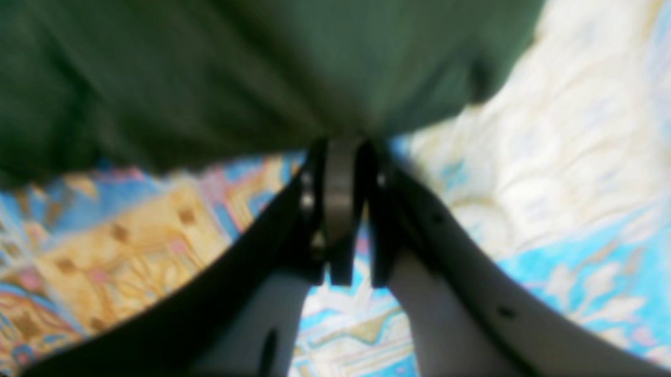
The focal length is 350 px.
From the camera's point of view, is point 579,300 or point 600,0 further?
point 579,300

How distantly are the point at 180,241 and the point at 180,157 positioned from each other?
45 millimetres

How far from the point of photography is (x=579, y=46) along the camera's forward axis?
121 millimetres

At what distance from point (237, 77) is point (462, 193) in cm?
9.8

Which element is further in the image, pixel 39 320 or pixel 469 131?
pixel 39 320

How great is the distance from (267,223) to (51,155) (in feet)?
0.38

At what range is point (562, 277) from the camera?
15.1 cm

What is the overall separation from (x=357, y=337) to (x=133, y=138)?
13.2cm

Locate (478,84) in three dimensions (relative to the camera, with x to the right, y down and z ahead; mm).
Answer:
(51, -37, 120)

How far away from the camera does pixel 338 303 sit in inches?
6.53

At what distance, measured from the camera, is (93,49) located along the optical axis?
12.8cm

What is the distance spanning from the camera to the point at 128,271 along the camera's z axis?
16.9 centimetres

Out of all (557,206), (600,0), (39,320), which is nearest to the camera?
(600,0)

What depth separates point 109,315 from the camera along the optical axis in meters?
0.18

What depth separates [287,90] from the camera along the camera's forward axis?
125 mm

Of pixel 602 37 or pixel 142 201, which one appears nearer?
pixel 602 37

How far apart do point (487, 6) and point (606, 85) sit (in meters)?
0.06

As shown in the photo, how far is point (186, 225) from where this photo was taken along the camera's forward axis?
6.23 inches

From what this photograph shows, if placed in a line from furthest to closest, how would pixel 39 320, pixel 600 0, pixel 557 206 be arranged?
pixel 39 320 → pixel 557 206 → pixel 600 0

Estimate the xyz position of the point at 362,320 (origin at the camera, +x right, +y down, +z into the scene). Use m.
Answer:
(0.013, 0.064, 0.168)

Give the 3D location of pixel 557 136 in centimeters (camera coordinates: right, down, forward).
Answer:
(8.8, -2.1, 13.2)

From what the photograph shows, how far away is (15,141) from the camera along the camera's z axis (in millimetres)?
139

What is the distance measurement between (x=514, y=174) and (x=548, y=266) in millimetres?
48
